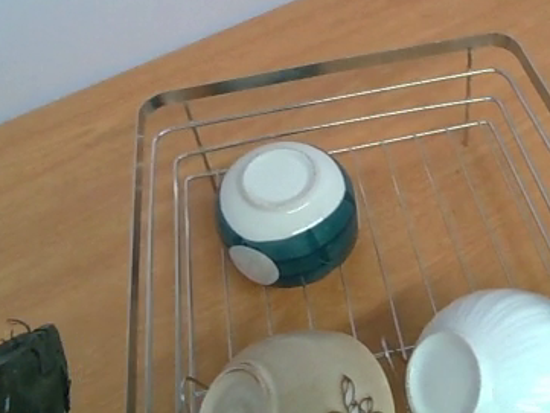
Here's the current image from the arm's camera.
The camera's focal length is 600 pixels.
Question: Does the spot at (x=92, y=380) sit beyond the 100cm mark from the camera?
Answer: no

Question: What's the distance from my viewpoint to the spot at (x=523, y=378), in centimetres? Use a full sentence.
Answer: The camera sees the spot at (x=523, y=378) at a depth of 29.6cm.

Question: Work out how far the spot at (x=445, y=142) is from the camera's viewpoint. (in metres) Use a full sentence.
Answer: From where the picture was taken, the spot at (x=445, y=142) is about 0.542m away.

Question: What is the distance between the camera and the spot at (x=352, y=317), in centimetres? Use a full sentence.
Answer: The camera is separated from the spot at (x=352, y=317) by 46.0cm.

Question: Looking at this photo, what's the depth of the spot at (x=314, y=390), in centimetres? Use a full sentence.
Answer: The spot at (x=314, y=390) lies at roughly 30.9cm from the camera.

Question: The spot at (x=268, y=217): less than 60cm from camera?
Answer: yes

